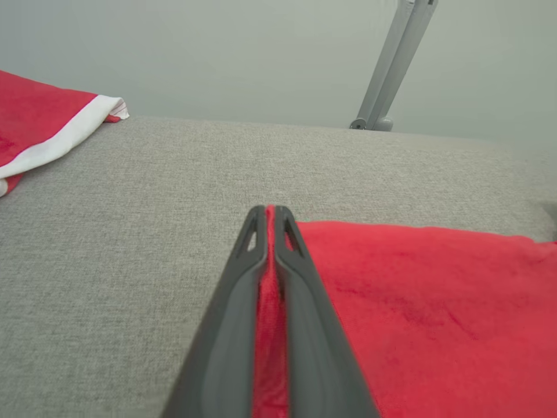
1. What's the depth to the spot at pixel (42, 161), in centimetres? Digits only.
19.7
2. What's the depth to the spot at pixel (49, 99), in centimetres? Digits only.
23.0
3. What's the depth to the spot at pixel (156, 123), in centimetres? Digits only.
29.3
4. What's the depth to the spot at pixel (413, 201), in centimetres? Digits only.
24.2
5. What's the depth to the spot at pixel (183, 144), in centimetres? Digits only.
25.8
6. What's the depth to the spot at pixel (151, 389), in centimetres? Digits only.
12.2
